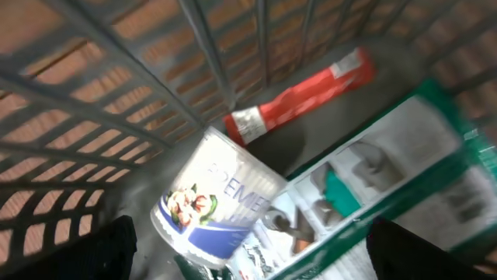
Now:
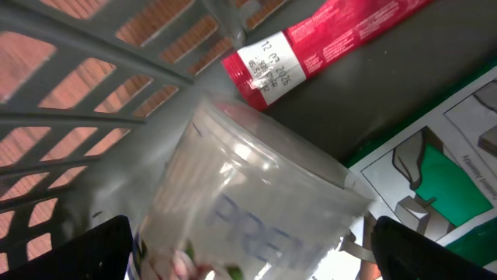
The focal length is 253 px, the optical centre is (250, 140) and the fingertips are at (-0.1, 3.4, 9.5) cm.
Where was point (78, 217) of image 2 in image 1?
[109, 209]
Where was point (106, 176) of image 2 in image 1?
[137, 180]
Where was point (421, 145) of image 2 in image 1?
[325, 171]
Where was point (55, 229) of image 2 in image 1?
[95, 214]
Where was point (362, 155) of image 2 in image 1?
[295, 176]
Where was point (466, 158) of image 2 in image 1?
[346, 179]
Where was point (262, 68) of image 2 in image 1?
[244, 124]
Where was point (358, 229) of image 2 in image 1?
[291, 217]
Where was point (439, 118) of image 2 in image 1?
[333, 157]
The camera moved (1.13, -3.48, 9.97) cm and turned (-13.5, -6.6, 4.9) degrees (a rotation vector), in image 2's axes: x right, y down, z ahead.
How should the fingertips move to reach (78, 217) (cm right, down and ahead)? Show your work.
Match in image 1: (109, 209)
Lens distortion: small
Without the rotation = (109, 209) rotated by (13.5, 6.6, -4.9) degrees = (153, 155)
Parallax in x = 153 - 78 = 75 px
Pixels from centre = 153 - 250 = -97 px
Depth = (focal length · move right - pixels from centre · move ahead) / parallax = (253 · 1.13 - (-97) · 9.97) / 75 = (285.89 - (-967.09)) / 75 = 1252.98 / 75 = 16.7 cm
Right of the camera = (x - centre x) · depth / focal length = (78 - 250) · 16.7 / 253 = -11.4 cm
Down from the camera = (y - centre y) · depth / focal length = (217 - 140) · 16.7 / 253 = 5.1 cm
Offset = (right, down, depth) - fingertips = (-11.4, 5.1, 16.7) - (-0.1, 3.4, 9.5) = (-11.3, 1.7, 7.2) cm
Would the fingertips close on that exact spot? no
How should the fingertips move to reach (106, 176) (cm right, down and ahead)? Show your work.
Match in image 1: (137, 180)
Lens distortion: small
Without the rotation = (137, 180) rotated by (13.5, 6.6, -4.9) degrees = (173, 127)
Parallax in x = 173 - 106 = 67 px
Pixels from centre = 173 - 250 = -77 px
Depth = (focal length · move right - pixels from centre · move ahead) / parallax = (253 · 1.13 - (-77) · 9.97) / 67 = (285.89 - (-767.69)) / 67 = 1053.58 / 67 = 15.7 cm
Right of the camera = (x - centre x) · depth / focal length = (106 - 250) · 15.7 / 253 = -8.9 cm
Down from the camera = (y - centre y) · depth / focal length = (176 - 140) · 15.7 / 253 = 2.2 cm
Offset = (right, down, depth) - fingertips = (-8.9, 2.2, 15.7) - (-0.1, 3.4, 9.5) = (-8.8, -1.2, 6.2) cm
Would the fingertips close on that exact spot? no
